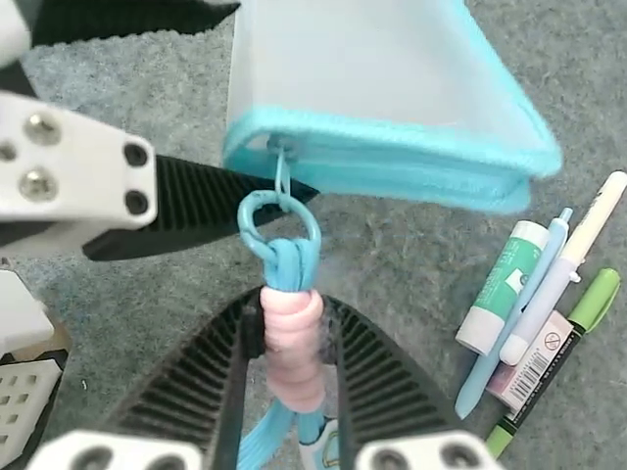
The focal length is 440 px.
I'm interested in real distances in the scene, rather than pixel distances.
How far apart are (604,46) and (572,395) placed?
0.23 m

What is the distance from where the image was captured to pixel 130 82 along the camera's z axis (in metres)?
0.27

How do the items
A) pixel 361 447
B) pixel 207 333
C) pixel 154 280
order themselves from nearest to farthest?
1. pixel 361 447
2. pixel 207 333
3. pixel 154 280

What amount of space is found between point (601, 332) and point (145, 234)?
0.28m

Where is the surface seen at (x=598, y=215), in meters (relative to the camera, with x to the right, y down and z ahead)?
(0.168, -0.012, 0.270)

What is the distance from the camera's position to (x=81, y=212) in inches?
3.25

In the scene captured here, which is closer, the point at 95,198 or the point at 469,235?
the point at 95,198

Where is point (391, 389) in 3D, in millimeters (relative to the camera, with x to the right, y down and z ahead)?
(14, 32, 93)

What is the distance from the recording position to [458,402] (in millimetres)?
257

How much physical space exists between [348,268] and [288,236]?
0.133 feet

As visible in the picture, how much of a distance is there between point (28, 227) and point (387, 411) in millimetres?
78

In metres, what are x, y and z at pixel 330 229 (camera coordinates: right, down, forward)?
(0.005, -0.004, 0.266)

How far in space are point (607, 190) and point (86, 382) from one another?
0.33m

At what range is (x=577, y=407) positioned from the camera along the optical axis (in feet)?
0.87

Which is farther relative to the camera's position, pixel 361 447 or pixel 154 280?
pixel 154 280

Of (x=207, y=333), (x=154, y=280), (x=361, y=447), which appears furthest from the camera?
(x=154, y=280)

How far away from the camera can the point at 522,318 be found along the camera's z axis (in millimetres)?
254

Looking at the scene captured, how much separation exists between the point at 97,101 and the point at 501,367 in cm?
28.4

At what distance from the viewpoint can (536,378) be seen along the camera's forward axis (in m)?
0.25

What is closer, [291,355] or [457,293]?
[291,355]

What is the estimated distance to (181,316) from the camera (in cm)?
25.2

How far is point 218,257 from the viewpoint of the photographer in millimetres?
258

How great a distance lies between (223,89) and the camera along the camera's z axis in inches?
10.69
